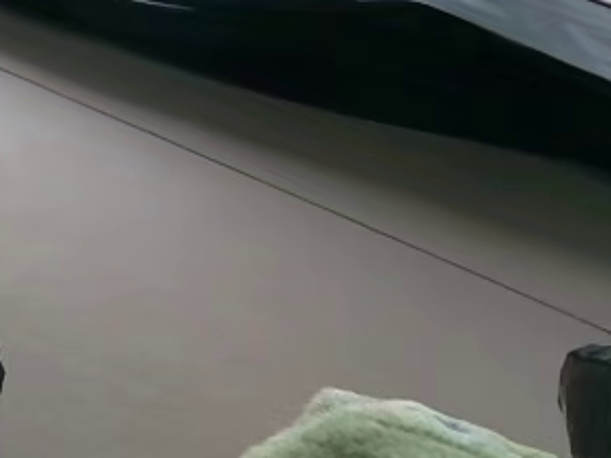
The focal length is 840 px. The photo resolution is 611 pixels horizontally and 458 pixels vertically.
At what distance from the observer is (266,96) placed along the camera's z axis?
370 mm

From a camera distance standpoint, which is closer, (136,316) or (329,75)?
(136,316)

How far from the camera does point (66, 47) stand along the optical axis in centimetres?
36.7

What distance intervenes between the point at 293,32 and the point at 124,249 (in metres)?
0.13

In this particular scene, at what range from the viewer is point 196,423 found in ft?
0.76

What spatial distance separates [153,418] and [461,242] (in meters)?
0.14

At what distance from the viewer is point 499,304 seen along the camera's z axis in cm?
29.5

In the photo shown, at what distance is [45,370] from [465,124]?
210mm

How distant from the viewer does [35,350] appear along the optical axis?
0.24 meters

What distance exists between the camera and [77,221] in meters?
0.29

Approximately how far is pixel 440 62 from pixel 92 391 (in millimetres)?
201

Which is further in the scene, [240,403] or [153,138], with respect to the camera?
[153,138]

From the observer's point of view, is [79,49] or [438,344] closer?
[438,344]

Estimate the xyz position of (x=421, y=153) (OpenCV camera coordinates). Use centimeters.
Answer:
(4.7, -3.0, 35.8)

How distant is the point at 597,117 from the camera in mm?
352

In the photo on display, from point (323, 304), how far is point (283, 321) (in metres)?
0.02

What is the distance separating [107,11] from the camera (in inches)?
13.94

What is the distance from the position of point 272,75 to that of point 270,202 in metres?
0.07

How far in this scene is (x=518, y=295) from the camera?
11.80 inches

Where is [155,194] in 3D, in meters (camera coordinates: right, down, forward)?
(-0.055, -0.013, 0.306)

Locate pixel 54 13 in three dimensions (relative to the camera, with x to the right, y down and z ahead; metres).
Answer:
(-0.110, -0.094, 0.364)
